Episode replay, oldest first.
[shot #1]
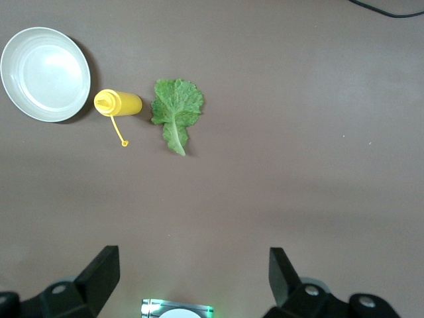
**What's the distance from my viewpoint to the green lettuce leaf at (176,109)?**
approximately 57.1 cm

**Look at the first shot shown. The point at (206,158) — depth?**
approximately 61.4 cm

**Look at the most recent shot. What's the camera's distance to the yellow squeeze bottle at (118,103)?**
approximately 46.0 cm

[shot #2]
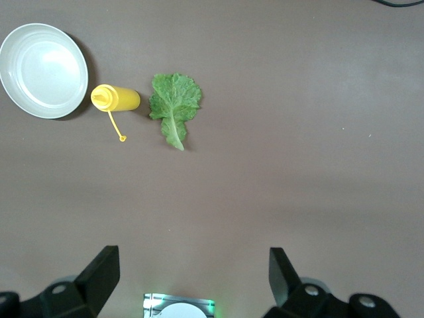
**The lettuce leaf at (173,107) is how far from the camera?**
approximately 57.0 cm

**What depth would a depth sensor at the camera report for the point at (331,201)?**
approximately 62.9 cm

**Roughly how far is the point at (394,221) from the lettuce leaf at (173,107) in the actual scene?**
approximately 60.7 cm

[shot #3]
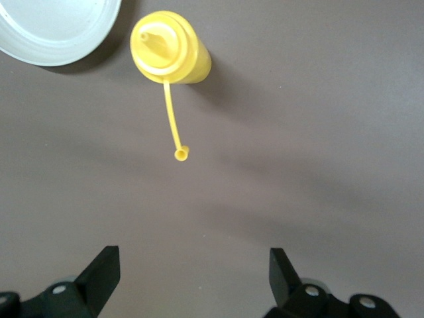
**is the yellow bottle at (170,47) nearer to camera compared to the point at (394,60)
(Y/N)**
Y

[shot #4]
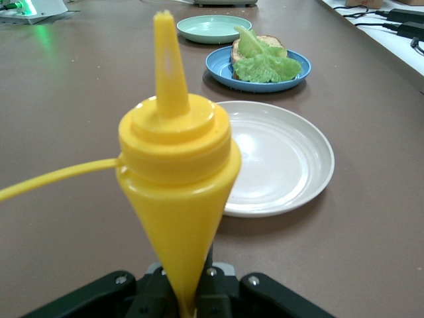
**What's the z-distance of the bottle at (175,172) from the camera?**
approximately 7.6 cm

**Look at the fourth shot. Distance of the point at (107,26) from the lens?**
approximately 74.3 cm

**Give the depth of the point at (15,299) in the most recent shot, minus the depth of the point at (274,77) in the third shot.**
-11.1 cm

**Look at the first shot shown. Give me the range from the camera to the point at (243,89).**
approximately 57.9 cm

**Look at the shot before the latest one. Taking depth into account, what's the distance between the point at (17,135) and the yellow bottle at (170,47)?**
approximately 31.4 cm

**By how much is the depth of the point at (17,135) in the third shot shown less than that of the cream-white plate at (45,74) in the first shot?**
22.3 cm

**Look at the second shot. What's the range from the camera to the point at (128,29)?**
approximately 56.0 cm

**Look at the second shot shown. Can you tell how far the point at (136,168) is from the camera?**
approximately 62.8 cm

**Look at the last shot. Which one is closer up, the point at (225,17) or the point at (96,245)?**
the point at (96,245)

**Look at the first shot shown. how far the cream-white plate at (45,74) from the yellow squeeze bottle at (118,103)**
approximately 26.1 cm

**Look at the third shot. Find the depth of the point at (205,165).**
approximately 34.8 cm

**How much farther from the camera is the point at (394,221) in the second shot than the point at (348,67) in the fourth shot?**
10.1 cm

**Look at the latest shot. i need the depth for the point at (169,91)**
approximately 7.4 cm

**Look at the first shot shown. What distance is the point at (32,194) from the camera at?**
approximately 64.5 cm

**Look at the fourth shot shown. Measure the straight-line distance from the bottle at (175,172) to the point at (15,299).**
approximately 21.4 cm

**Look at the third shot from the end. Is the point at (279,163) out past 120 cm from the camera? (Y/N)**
N

